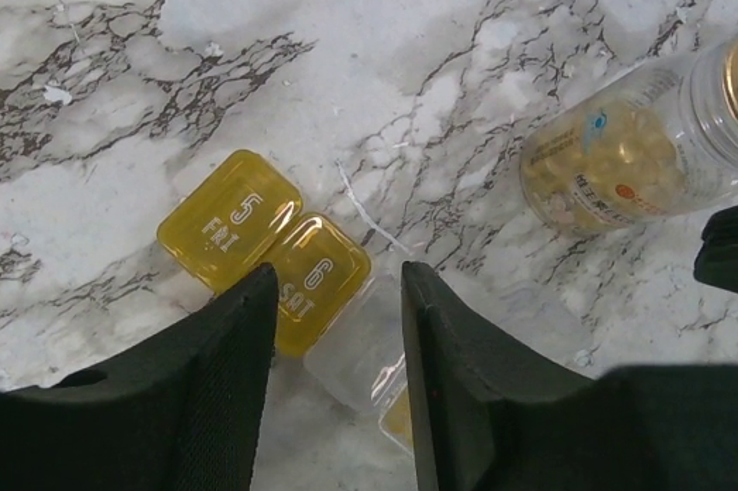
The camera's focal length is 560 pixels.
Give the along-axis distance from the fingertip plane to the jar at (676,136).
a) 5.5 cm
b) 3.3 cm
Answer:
b) 3.3 cm
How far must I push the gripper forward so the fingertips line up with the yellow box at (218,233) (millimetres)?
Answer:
19 mm.
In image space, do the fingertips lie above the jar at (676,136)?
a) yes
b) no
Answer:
b) no
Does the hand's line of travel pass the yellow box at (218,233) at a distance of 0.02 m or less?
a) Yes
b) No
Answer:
b) No
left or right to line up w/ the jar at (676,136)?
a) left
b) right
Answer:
b) right
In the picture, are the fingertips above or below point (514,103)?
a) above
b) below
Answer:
b) below
